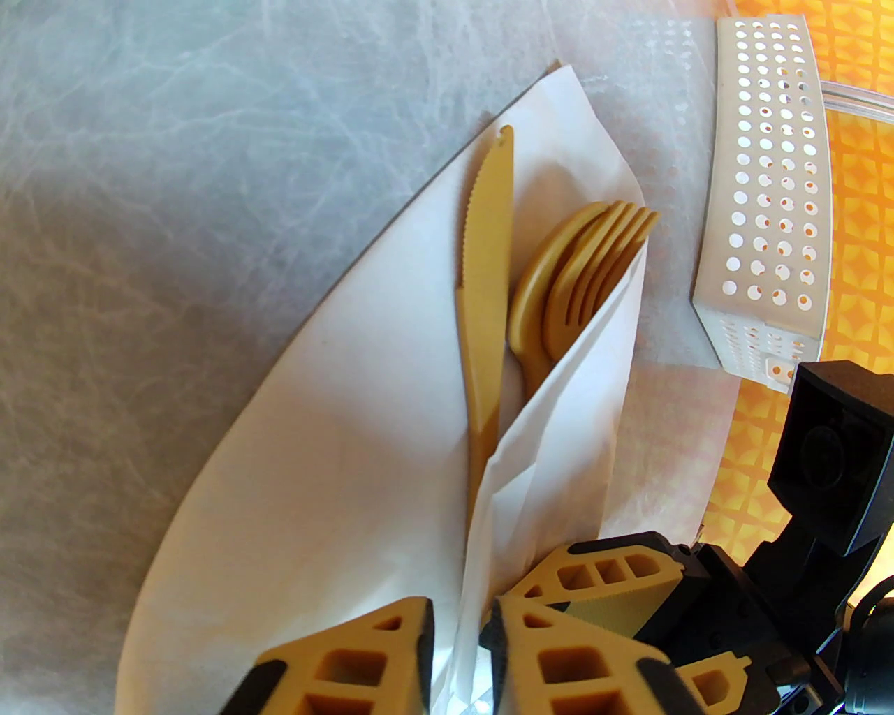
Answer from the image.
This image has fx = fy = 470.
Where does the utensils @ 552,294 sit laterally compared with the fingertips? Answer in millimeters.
31 millimeters right.
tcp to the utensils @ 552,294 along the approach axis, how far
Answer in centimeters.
4.3 centimeters.
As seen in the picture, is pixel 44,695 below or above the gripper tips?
Below.
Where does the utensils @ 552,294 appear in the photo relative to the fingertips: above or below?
Above.
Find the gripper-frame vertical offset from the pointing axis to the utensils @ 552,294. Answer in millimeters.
50 millimeters up.
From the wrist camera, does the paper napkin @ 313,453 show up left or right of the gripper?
Left.
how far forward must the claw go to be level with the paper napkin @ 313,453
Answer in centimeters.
0.5 centimeters.
